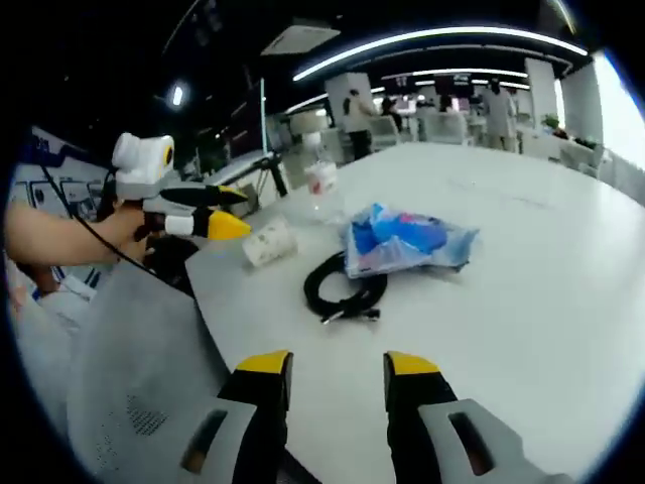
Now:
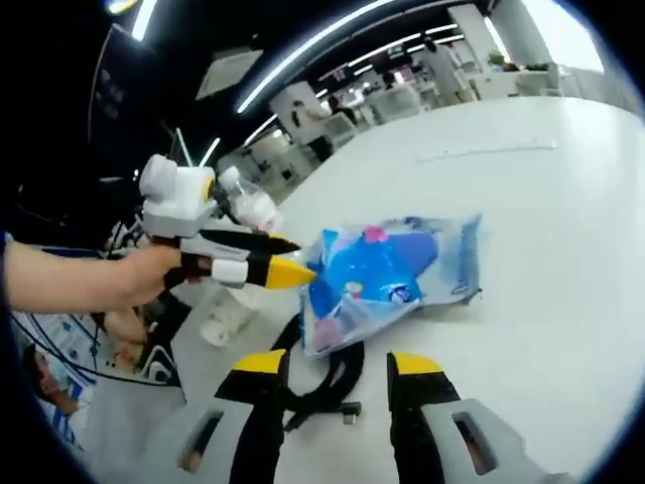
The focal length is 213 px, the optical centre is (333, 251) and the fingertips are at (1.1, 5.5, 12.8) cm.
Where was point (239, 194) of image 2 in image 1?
[313, 156]
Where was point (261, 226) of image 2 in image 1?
[323, 185]
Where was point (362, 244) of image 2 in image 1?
[398, 221]
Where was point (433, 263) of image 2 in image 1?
[443, 246]
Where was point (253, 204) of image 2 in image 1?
[322, 167]
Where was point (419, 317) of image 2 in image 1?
[427, 272]
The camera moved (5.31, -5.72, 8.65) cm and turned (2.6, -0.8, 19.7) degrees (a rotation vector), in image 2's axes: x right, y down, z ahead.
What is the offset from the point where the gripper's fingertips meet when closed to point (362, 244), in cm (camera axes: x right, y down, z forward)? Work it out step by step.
Match in image 1: (398, 221)
Lens distortion: too large to triangulate
Depth ≈ 22.5 cm
Right of the camera = (x - centre x) × depth / focal length = (362 - 333) × 22.5 / 213 = 3.1 cm
Down from the camera = (y - centre y) × depth / focal length = (244 - 251) × 22.5 / 213 = -0.7 cm
Offset = (right, down, depth) - fingertips = (3.1, -0.7, 22.5) - (1.1, 5.5, 12.8) = (2.0, -6.2, 9.7) cm
Between the fingers? no
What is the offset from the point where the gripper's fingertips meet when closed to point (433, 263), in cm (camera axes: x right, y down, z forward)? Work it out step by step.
Match in image 1: (443, 246)
Lens distortion: too large to triangulate
Depth ≈ 17.5 cm
Right of the camera ≈ 9.0 cm
Down from the camera ≈ 1.1 cm
Offset = (right, down, depth) - fingertips = (9.0, 1.1, 17.5) - (1.1, 5.5, 12.8) = (7.9, -4.4, 4.7) cm
Between the fingers? no
